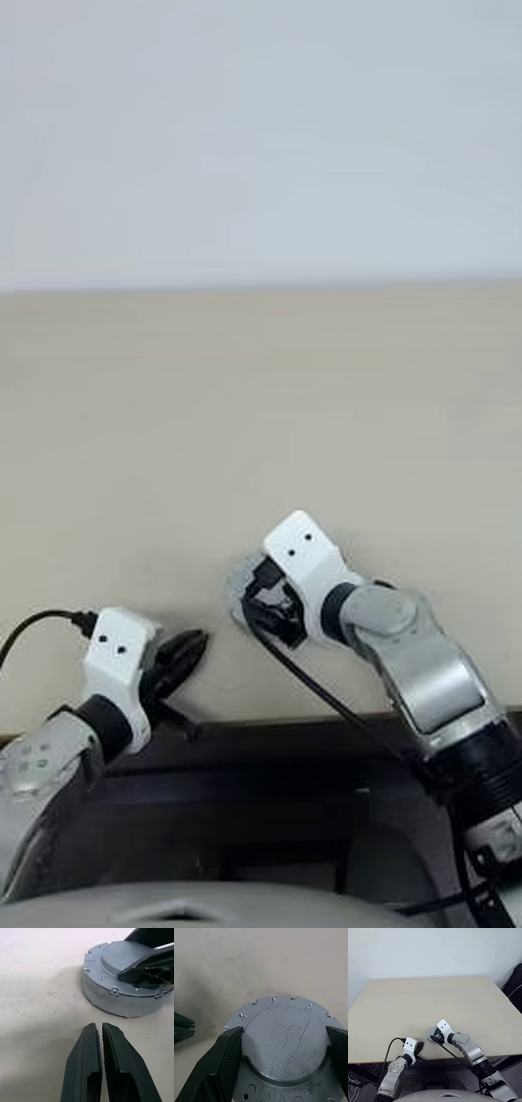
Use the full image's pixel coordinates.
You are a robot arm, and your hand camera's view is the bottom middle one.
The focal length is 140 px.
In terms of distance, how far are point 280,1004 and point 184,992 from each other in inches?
4.35

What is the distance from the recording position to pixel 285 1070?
0.079 m

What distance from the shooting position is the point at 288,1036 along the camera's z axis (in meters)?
0.092

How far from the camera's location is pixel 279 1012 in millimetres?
104

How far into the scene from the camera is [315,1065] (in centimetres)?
8.0

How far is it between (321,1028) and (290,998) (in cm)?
3.6

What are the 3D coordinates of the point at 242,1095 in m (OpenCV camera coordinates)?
(-0.010, 0.044, 0.077)

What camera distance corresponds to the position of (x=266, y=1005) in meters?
0.113

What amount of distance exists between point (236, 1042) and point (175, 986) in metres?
0.123

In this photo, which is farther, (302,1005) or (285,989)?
(285,989)

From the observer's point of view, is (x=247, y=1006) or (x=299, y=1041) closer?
(x=299, y=1041)

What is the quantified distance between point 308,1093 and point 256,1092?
0.092 ft

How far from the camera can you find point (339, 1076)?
7.6 cm

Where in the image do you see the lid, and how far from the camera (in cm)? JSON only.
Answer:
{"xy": [285, 1048], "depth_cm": 8.7}

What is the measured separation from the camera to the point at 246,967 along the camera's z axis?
0.581 feet

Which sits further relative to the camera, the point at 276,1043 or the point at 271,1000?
the point at 271,1000

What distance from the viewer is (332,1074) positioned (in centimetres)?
8.1

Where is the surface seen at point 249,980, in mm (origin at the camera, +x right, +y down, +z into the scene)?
(-13, -40, 168)
